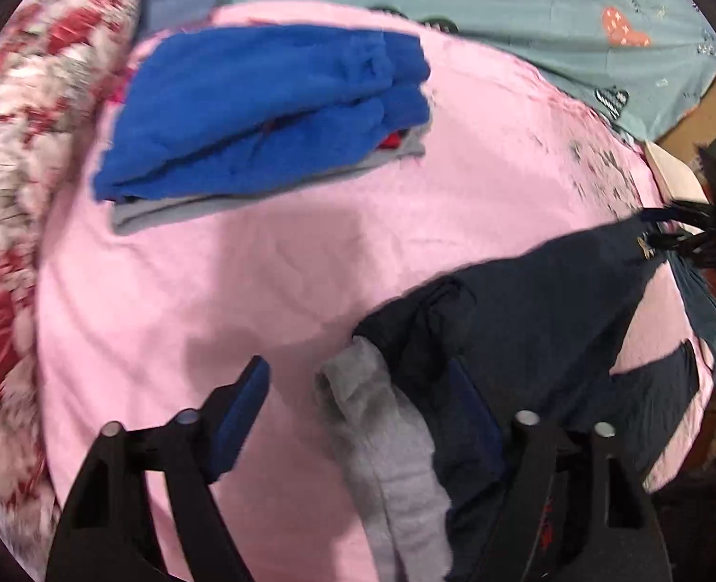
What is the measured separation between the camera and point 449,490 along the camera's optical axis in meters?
0.14

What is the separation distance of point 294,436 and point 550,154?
1.363 feet

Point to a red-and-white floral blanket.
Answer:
(31, 138)

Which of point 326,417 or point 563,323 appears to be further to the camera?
point 563,323

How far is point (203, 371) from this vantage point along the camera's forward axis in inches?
5.71

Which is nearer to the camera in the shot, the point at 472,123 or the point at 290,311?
the point at 290,311

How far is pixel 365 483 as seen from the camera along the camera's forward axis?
142mm

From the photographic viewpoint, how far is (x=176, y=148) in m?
0.12

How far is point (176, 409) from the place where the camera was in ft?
0.44

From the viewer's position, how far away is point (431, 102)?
257 millimetres

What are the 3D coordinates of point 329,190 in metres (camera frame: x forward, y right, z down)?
(0.198, -0.020, -0.071)

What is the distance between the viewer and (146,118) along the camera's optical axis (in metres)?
0.11

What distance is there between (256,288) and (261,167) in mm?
72

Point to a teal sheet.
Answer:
(572, 38)

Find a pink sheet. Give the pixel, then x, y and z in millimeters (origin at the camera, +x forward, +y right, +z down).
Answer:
(273, 285), at (170, -51, -3)

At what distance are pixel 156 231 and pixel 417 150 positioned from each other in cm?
21.2

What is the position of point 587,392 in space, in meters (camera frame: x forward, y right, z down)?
(0.176, 0.190, 0.086)

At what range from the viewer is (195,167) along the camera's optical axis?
0.14m

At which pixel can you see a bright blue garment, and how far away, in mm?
(263, 109), 125 mm

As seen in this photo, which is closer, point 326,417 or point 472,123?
point 326,417

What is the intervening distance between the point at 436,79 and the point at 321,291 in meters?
0.29
